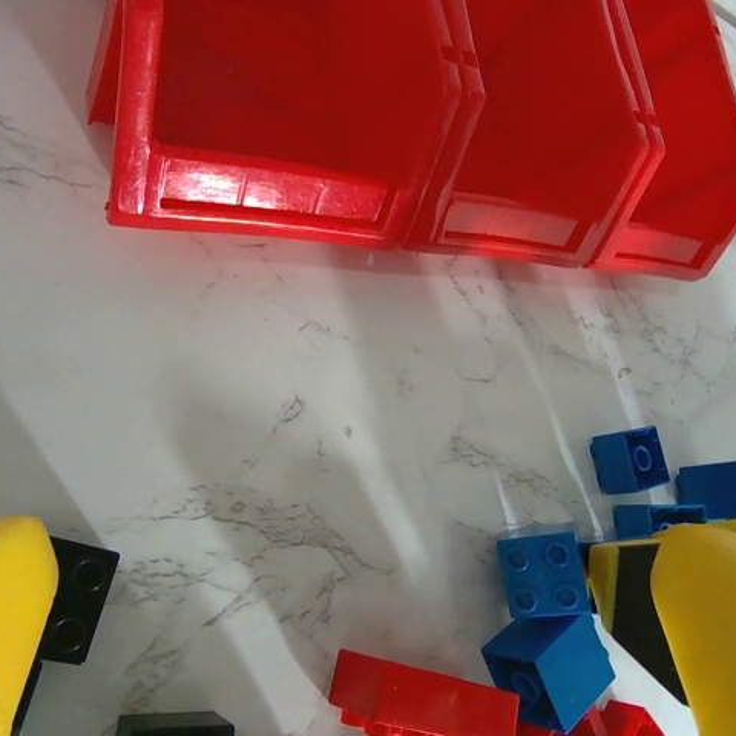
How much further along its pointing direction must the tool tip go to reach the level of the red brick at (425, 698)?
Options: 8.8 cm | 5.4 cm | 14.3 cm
5.4 cm
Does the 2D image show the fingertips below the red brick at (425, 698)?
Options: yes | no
no
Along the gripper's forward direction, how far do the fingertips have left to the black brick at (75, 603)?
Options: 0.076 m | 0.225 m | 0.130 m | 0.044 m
0.044 m
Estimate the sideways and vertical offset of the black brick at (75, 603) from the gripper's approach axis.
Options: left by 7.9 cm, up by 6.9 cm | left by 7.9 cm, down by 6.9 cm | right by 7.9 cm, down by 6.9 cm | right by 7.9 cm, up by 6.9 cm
left by 7.9 cm, down by 6.9 cm
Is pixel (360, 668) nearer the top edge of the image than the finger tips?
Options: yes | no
no
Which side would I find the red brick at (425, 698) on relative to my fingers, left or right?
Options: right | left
right
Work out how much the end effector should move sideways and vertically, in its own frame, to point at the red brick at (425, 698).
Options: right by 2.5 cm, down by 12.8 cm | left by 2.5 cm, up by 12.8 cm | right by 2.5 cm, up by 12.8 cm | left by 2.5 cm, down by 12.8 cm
right by 2.5 cm, down by 12.8 cm
